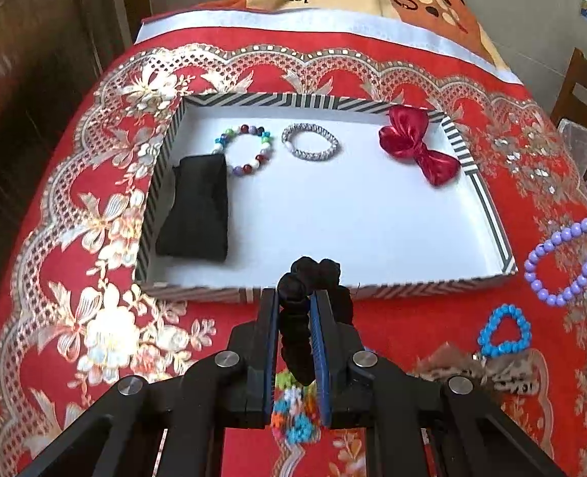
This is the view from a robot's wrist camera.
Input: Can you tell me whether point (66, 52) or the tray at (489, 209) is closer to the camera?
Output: tray at (489, 209)
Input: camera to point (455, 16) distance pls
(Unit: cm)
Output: 46.4
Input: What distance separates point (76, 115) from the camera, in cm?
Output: 33.5
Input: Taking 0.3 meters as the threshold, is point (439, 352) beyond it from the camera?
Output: No
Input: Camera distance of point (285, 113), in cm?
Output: 34.5
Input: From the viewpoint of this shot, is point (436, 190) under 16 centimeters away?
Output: No
